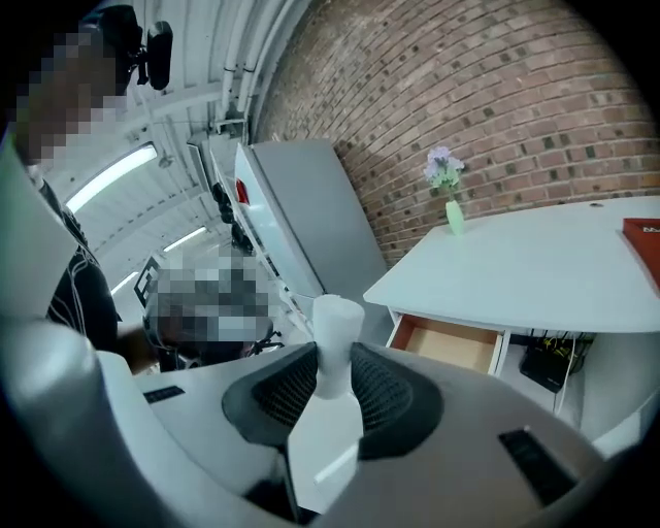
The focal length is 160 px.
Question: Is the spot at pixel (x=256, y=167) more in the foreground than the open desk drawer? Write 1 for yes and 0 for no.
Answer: 0

